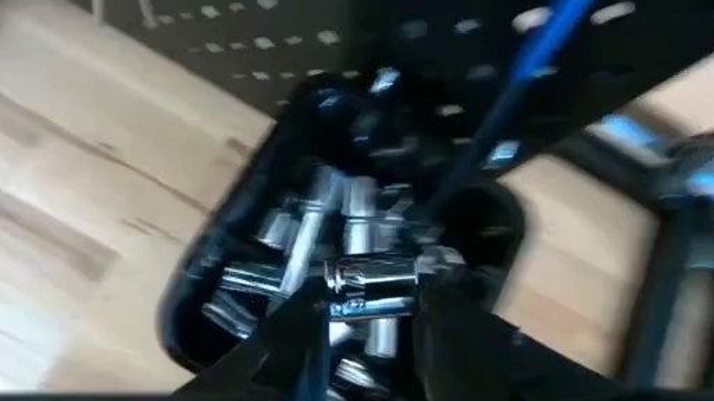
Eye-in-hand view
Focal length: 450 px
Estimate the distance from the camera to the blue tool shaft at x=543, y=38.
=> 12.9cm.
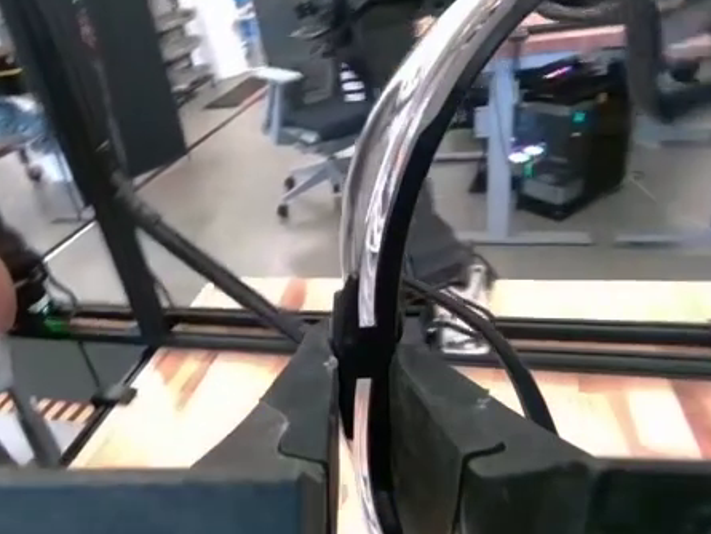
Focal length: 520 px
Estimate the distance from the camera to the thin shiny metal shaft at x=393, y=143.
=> 9.2cm.
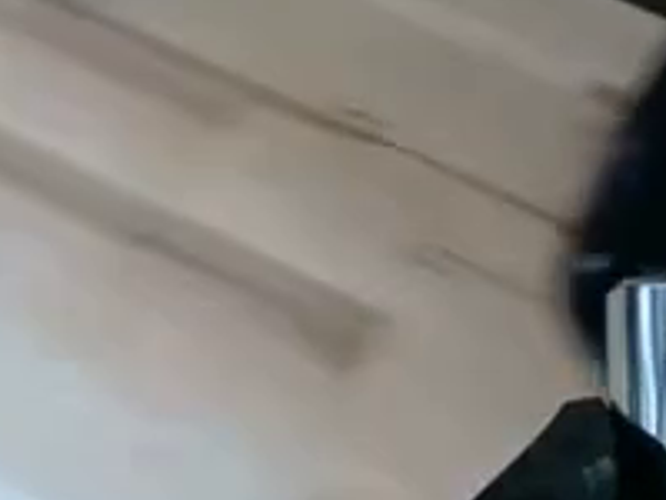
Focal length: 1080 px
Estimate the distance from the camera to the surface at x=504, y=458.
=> 26.0cm.
